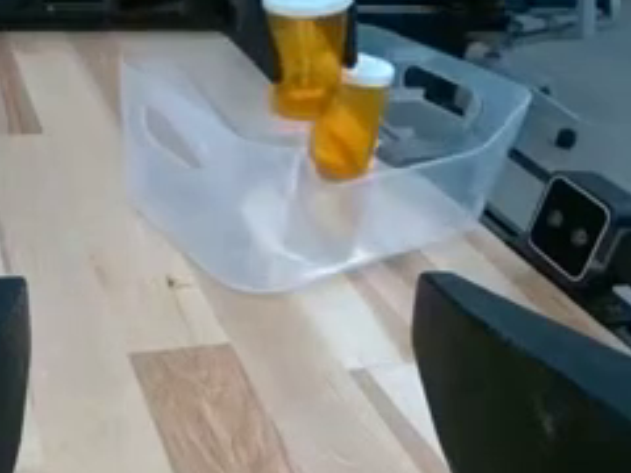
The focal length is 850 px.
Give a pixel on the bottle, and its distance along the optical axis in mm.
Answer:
[306, 45], 437 mm

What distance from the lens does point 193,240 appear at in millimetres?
429

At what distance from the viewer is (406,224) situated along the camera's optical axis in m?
0.46

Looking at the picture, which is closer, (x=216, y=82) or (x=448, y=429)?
(x=448, y=429)

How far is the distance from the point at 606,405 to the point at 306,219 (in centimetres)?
33.2

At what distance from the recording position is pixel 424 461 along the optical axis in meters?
0.35

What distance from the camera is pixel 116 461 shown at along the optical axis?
0.31 metres

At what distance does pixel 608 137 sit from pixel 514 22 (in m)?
2.10

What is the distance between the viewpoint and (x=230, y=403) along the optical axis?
0.35m

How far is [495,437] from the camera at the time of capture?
92 millimetres

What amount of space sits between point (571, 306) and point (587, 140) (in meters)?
2.54

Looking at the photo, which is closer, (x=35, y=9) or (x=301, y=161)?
(x=301, y=161)

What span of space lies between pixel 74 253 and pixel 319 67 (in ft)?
0.52

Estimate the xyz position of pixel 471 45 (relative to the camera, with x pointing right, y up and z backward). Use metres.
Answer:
(0.160, 0.201, -0.924)

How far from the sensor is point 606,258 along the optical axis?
1.485 ft

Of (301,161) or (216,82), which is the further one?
(216,82)

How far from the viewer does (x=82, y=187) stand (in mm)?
480

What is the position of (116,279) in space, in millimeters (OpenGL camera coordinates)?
(-97, -21, -408)

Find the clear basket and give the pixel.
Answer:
(319,185)
